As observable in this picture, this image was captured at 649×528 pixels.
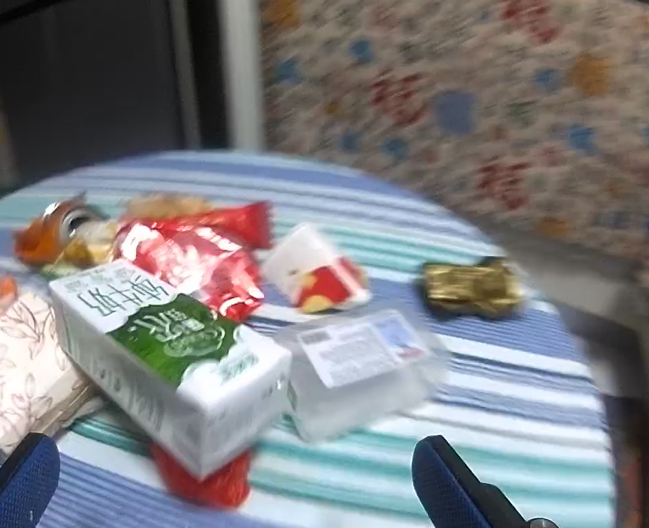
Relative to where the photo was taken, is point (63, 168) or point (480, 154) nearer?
point (480, 154)

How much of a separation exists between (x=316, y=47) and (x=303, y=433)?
0.792 meters

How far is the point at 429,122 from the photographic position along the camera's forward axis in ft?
2.644

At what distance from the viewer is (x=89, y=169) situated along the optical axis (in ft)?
1.566

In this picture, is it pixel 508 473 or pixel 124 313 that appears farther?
pixel 508 473

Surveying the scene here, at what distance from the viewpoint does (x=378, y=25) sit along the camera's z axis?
728mm

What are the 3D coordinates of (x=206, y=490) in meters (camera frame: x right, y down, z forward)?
(-0.047, 0.096, 0.155)

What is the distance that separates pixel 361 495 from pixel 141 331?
0.414 ft

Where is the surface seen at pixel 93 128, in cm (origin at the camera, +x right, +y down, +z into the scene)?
(-63.2, -40.9, 103.1)

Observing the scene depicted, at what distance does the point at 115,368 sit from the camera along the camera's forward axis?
0.149 m

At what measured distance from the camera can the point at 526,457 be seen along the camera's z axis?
0.662 feet

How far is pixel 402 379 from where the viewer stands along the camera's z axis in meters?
0.203

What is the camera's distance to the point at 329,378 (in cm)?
19.9

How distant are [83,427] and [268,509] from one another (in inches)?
4.32

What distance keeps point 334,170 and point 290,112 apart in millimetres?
465

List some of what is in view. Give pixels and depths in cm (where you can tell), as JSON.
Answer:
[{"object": "gold wrapper", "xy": [472, 289], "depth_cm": 29.5}, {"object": "clear plastic box", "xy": [360, 371]}, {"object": "beige floral paper bag", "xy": [11, 371], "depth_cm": 16.2}]

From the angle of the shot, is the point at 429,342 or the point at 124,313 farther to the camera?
the point at 429,342

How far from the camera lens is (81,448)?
17.6 cm
